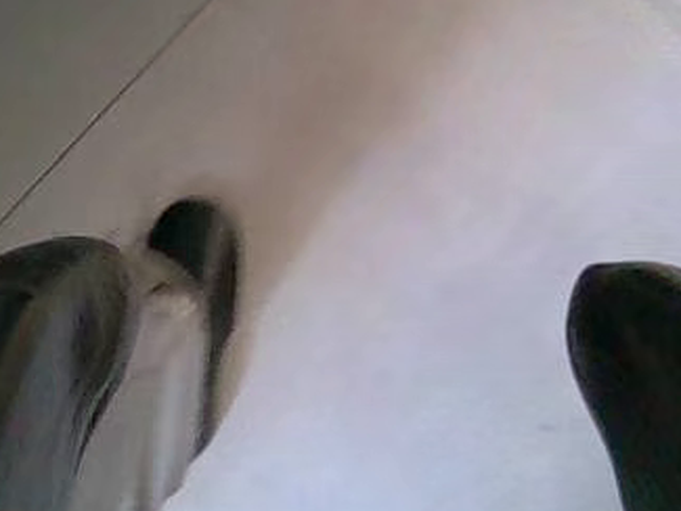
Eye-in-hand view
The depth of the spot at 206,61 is 62.0 cm.
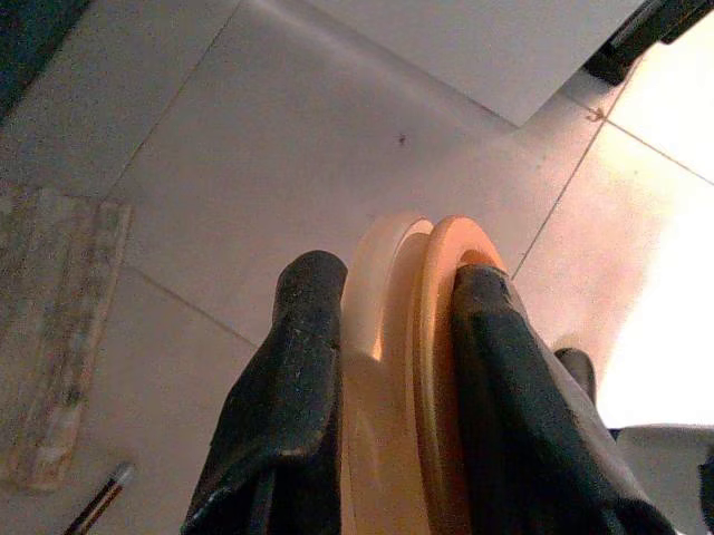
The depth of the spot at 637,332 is 66.2 cm.
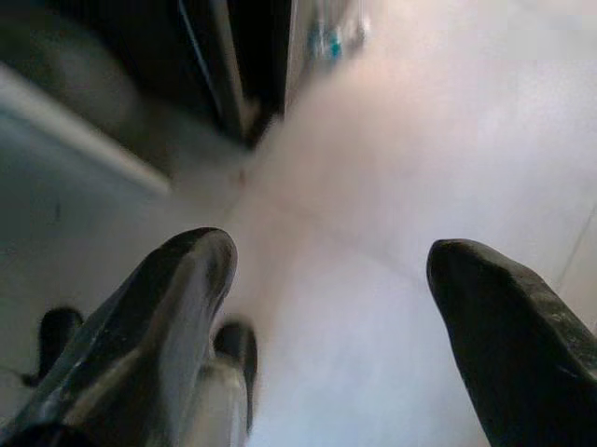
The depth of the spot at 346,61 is 74.0 cm.
